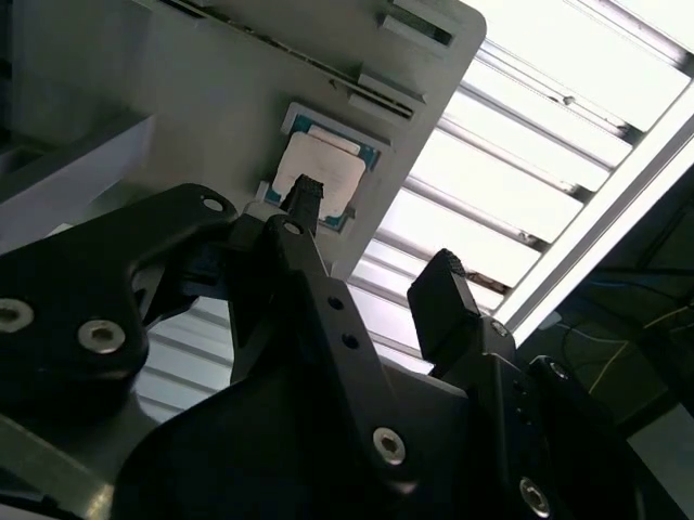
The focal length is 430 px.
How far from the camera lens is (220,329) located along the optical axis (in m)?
0.327

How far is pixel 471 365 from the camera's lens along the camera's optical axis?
0.348 feet

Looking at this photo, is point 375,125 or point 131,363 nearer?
point 131,363

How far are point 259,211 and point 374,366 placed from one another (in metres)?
0.064

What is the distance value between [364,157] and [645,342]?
141.4 centimetres

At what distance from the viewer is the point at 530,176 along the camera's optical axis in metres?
0.252

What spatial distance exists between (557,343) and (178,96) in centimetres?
144.5

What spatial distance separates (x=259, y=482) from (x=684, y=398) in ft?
4.712

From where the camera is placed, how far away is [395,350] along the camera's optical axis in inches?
13.01

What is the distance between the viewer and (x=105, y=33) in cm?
21.4

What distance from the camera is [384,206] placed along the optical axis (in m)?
0.258

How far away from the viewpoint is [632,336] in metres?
1.286

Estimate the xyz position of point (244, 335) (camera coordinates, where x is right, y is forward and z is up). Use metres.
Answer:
(-0.025, 0.107, -0.019)

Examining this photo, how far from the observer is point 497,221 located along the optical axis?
0.269 meters

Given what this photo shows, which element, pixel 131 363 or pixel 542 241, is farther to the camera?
pixel 542 241

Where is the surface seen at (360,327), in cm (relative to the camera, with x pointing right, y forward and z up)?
(0.3, 8.6, -1.4)

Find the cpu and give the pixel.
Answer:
(317,172)

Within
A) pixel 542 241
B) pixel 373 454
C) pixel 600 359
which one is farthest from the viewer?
pixel 600 359
